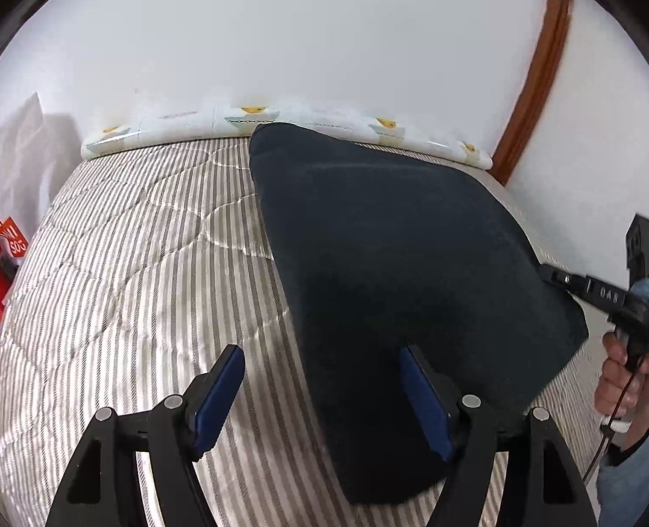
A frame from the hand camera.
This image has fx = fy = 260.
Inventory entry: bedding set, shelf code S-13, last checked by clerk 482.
Tell me the distance from the viewpoint to the striped mattress near (x=133, y=282). No need to be exact.
17 centimetres
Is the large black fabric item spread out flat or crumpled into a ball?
Spread out flat
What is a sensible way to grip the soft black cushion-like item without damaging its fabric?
Pinch an edge or corner gently
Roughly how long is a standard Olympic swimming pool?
An Olympic swimming pool is 50 metres long.
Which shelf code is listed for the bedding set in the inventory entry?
S-13
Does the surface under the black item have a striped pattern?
Yes, the surface beneath it is striped.
